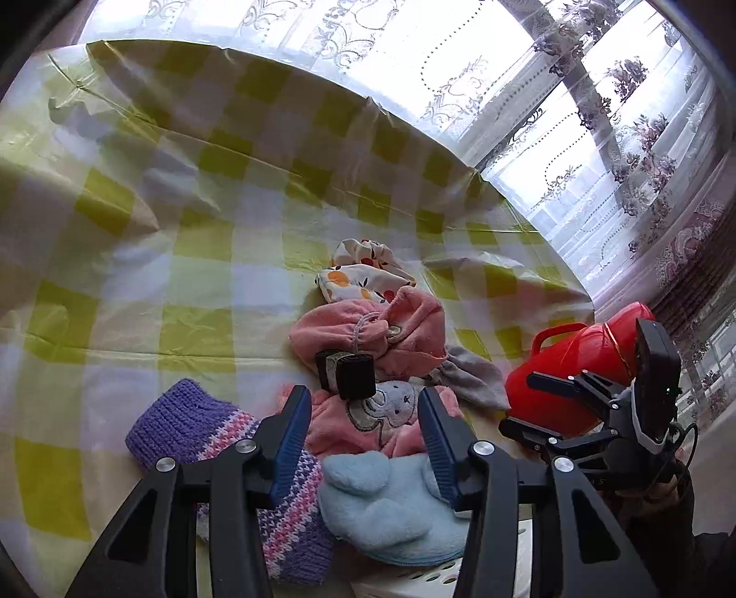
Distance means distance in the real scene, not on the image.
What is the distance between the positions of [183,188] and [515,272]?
0.49m

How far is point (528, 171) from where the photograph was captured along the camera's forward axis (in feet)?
1.83

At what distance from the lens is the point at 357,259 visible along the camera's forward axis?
0.28 meters

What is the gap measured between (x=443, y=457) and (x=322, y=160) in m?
0.36

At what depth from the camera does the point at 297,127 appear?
0.961 feet

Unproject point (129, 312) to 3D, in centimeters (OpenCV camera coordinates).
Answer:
(-16.8, -0.4, 15.3)

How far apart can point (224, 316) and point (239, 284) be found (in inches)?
1.49

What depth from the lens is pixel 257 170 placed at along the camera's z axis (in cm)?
28.4

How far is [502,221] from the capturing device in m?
0.50

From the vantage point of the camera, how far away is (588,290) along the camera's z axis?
100.9cm

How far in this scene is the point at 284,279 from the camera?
259 millimetres

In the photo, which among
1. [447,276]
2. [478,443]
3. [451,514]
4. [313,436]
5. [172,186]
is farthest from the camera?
[447,276]

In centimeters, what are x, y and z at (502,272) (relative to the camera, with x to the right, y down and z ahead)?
(23.5, -7.6, 43.4)

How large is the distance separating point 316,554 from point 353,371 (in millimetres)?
114

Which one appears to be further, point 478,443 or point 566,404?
point 566,404

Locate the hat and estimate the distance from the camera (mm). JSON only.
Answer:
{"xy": [193, 413], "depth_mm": 129}

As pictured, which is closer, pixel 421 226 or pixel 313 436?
pixel 313 436

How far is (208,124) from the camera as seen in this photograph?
0.23 m
